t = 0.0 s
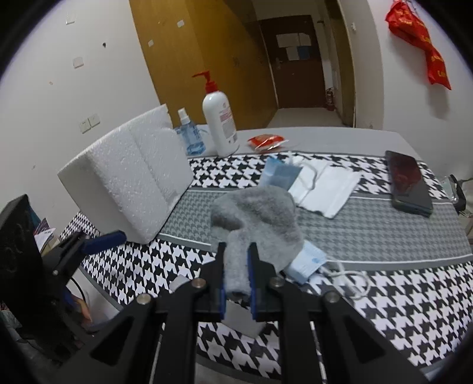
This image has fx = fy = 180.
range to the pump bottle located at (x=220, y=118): 14 inches.
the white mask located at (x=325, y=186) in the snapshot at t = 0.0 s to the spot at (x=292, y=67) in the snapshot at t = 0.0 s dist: 145 inches.
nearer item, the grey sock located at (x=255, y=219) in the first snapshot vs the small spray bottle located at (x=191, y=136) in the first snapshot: The grey sock.
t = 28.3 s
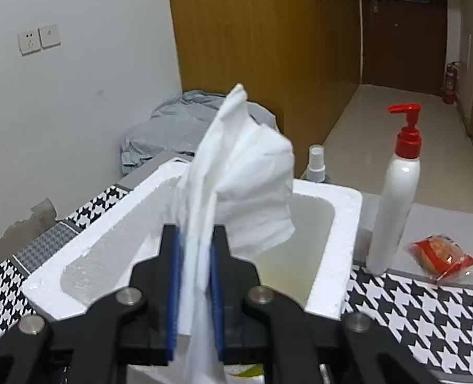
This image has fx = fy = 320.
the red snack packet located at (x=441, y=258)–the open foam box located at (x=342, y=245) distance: 10 inches.
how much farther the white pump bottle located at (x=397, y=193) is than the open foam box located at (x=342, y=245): 4 inches.
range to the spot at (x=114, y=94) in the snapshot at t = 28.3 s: 50 inches.
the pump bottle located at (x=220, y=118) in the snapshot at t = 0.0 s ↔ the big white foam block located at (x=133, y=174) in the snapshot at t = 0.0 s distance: 9 inches.
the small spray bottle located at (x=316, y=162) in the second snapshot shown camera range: 14 inches.
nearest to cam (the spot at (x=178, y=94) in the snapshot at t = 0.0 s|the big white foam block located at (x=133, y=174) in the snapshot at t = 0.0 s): The big white foam block located at (x=133, y=174) in the snapshot at t = 0.0 s.
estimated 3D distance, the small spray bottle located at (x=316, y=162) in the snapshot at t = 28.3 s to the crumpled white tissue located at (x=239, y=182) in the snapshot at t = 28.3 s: 10 inches.
